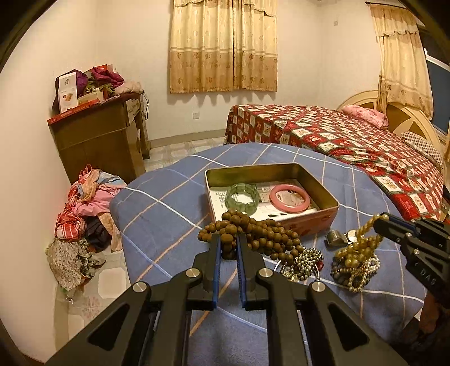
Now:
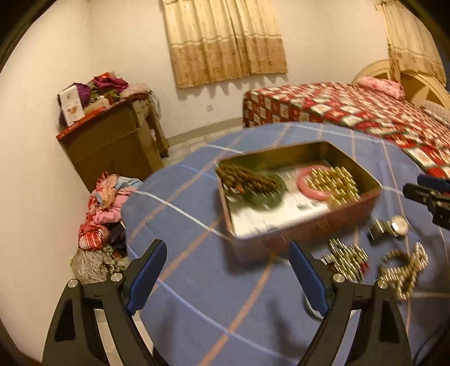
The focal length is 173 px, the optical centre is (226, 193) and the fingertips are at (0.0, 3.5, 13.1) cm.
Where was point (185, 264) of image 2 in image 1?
[175, 251]
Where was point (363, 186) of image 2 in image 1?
[324, 203]
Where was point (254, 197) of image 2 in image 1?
[233, 204]
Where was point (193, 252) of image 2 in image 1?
[182, 243]
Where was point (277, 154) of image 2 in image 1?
[255, 171]
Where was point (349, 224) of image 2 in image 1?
[311, 232]
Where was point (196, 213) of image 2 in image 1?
[184, 212]
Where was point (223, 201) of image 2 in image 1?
[209, 204]
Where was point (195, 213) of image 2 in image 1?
[183, 211]
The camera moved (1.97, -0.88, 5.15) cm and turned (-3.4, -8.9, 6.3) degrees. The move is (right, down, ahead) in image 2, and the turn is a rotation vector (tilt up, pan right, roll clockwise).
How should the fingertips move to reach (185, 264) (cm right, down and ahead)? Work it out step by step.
Match in image 1: (175, 251)
Lens distortion: small
With the camera's turn undone = (175, 251) rotated by (3.4, 8.9, -6.3) degrees = (209, 242)
Disparity in x = 209 − 185 = 24 px
Pixels from centre = 209 − 226 = -17 px
Depth = (focal length × move right − pixels from centre × move ahead) ÷ disparity = (173 × 1.97 − (-17) × 5.15) ÷ 24 = (340.81 − (-87.55)) ÷ 24 = 428.36 ÷ 24 = 17.8 cm
Right of the camera ≈ -4.6 cm
Down from the camera ≈ 7.9 cm
Offset = (right, down, depth) − fingertips = (-4.6, 7.9, 17.8) − (0.0, 3.5, 13.1) = (-4.6, 4.4, 4.7) cm
Between the fingers? no
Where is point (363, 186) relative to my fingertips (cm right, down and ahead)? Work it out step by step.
Match in image 1: (324, 203)
Lens distortion: too large to triangulate
Estimated depth ≈ 18.9 cm
Right of the camera ≈ 19.4 cm
Down from the camera ≈ -1.0 cm
Offset = (right, down, depth) − fingertips = (19.4, -1.0, 18.9) − (0.0, 3.5, 13.1) = (19.4, -4.5, 5.8) cm
Between the fingers? no
